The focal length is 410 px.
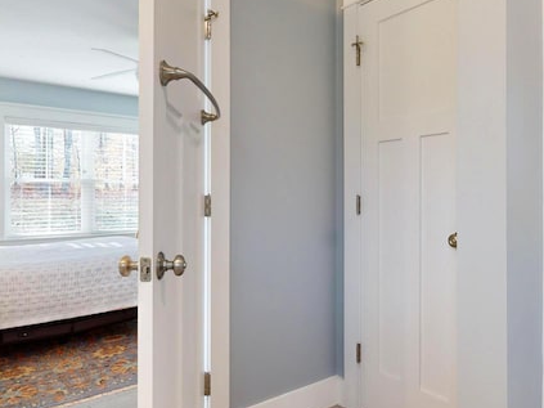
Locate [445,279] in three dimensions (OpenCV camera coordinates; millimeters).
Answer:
(742, 324, 1694)

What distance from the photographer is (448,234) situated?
168 centimetres

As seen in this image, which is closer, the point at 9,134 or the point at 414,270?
the point at 414,270

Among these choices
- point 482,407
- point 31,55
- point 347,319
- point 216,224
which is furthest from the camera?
point 31,55

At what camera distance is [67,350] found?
10.5 feet

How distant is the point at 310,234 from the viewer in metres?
2.12

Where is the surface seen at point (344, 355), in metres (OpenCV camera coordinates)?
(0.39, 0.81, 2.17)

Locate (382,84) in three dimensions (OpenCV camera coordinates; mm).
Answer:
(543, -586, 1948)

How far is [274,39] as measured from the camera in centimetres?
197

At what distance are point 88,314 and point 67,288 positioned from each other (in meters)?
0.25

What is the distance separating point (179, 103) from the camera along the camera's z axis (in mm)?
1233

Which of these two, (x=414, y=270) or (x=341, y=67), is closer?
(x=414, y=270)

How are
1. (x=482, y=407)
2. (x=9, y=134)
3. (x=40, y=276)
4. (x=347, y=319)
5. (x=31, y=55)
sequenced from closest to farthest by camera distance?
(x=482, y=407) < (x=347, y=319) < (x=40, y=276) < (x=31, y=55) < (x=9, y=134)

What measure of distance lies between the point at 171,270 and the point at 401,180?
1174 millimetres

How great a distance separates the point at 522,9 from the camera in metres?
1.14

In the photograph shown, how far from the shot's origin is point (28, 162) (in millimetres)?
5163

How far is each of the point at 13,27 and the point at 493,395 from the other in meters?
4.02

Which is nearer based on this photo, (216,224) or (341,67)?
(216,224)

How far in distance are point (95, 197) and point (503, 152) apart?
210 inches

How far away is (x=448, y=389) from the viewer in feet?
5.47

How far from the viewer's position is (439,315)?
1.72 m

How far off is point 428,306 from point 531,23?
117cm

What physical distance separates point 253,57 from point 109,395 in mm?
2036
